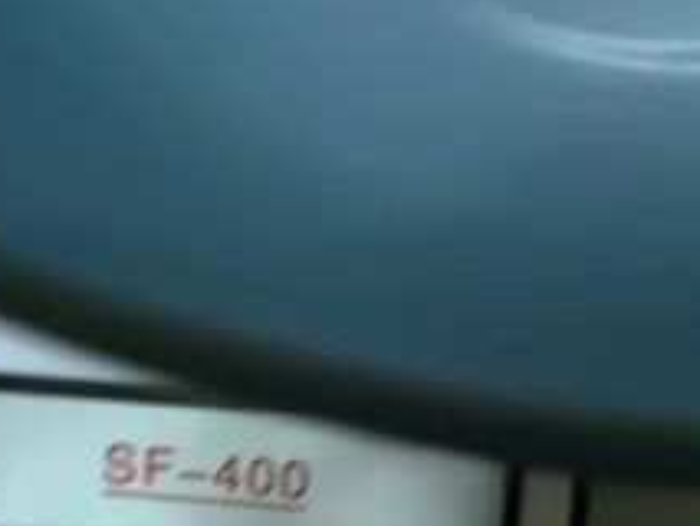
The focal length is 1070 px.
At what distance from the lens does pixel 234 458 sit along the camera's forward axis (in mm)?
117

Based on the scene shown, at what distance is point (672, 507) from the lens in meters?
0.107

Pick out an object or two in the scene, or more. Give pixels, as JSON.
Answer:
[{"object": "bowl", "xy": [534, 73]}]

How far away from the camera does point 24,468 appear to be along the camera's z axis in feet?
0.399

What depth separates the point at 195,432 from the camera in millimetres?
118

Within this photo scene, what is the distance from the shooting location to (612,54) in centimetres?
9.2

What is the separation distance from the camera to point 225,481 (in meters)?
0.117

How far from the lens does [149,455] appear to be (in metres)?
0.119

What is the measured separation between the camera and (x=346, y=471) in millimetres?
114
